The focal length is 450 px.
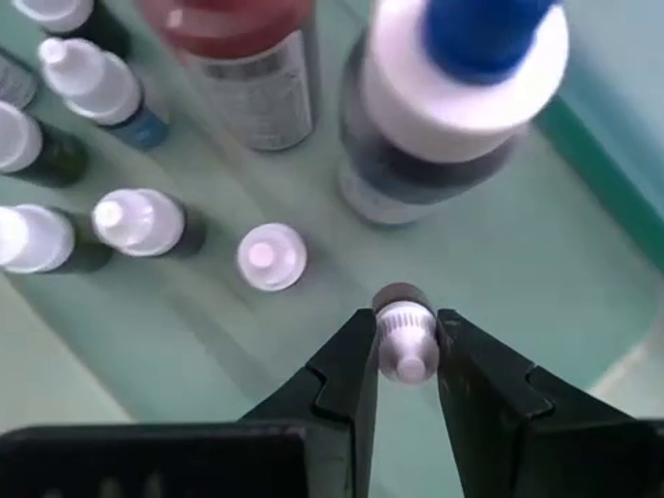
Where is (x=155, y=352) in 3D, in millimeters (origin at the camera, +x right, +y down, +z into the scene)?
(-59, 35, 155)

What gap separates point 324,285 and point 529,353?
0.255ft

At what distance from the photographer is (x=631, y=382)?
15.1 cm

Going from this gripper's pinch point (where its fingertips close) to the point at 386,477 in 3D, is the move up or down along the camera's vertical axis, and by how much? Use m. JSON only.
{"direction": "down", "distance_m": 0.060}

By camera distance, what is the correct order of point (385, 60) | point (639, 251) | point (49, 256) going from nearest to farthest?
1. point (385, 60)
2. point (49, 256)
3. point (639, 251)

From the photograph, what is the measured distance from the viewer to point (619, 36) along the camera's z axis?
122mm

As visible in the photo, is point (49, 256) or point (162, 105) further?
point (162, 105)

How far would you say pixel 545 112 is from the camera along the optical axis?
149mm

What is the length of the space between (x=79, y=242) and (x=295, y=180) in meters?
0.069

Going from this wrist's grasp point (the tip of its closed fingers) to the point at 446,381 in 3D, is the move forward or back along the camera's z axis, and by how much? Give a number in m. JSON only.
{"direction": "back", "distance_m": 0.019}

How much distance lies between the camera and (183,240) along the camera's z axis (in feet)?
0.452

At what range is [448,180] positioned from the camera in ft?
0.260

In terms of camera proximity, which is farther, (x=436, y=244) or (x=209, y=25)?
(x=436, y=244)

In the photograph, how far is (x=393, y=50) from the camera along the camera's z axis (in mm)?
61

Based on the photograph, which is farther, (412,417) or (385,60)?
(412,417)

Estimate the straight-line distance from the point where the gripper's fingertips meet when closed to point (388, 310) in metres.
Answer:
0.008

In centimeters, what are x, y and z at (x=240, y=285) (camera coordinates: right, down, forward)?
(-3.1, 1.3, 15.7)

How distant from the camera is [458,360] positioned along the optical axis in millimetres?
80

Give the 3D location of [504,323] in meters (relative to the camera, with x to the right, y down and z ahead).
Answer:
(0.062, 0.027, 0.157)

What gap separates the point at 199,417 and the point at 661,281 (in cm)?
17.1

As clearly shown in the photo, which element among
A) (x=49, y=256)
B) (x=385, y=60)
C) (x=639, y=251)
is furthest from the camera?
(x=639, y=251)

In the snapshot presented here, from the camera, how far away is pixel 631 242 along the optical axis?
0.509ft

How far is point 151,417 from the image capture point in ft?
0.504

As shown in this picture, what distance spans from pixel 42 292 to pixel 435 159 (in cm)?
14.4

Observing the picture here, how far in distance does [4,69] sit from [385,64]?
0.135m

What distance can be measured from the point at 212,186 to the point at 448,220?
8.4 cm

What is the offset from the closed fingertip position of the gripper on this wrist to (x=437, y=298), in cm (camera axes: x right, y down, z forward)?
(1.9, -0.2, 4.9)
